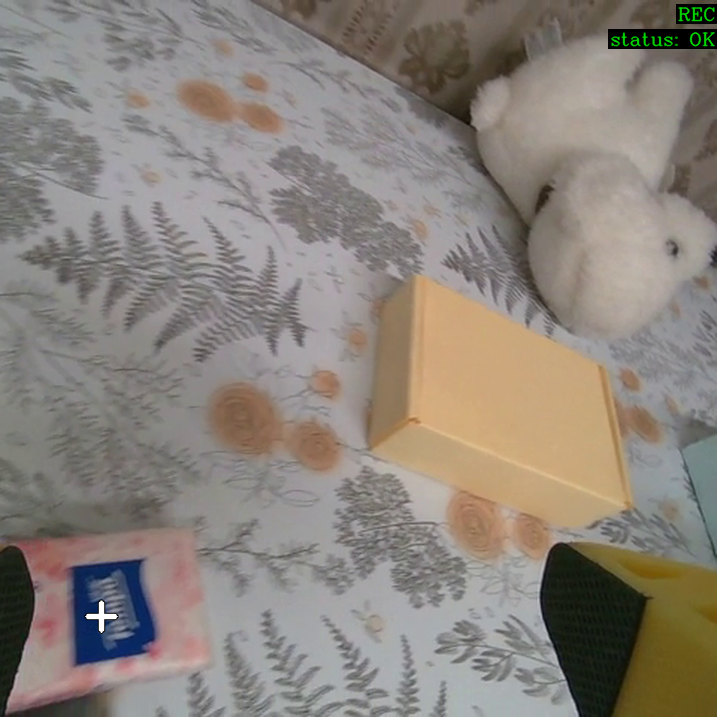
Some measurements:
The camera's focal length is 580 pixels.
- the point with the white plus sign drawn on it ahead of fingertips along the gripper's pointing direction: 0.074 m
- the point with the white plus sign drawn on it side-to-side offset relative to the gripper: 0.064 m to the left
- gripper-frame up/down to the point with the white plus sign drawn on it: 0.098 m down
